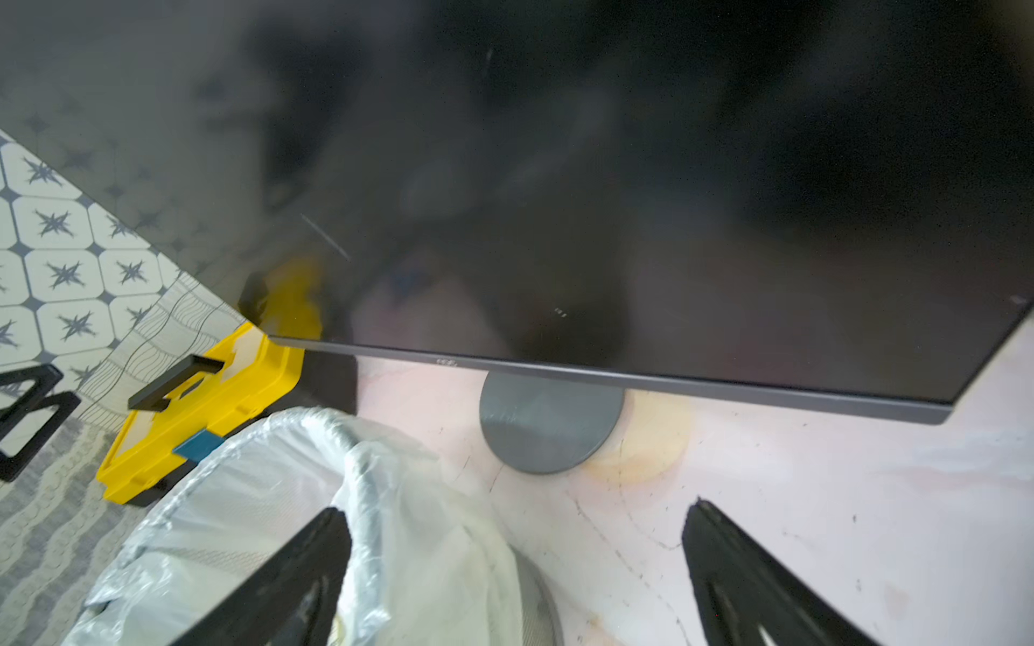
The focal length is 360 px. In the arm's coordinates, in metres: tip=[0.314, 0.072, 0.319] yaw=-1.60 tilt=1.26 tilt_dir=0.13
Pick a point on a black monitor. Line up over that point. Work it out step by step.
Black monitor: pixel (705, 198)
Spot straight below the gripper: (675, 632)
Offset right in the picture ~ 0.078 m
Offset up in the picture ~ 0.094 m
Picture right, in the arm's axes = (cos(yaw), sin(yaw)) = (cos(-1.60), sin(-1.60)) = (-0.029, -1.000)
Picture up, in the arm's axes = (-sin(yaw), cos(yaw)) = (1.000, -0.029)
Move = offset right * picture right + offset up * picture up = 0.078 * (-0.029, -1.000) + 0.094 * (1.000, -0.029) = (0.092, -0.081) m
Goal = tip + move = (0.314, 0.072) + (0.092, -0.081) = (0.406, -0.009) m
Length of the move = sqrt(0.092**2 + (-0.081)**2) = 0.123 m
Lined up before the move (within 0.02 m)? 0.123 >= 0.02, so no
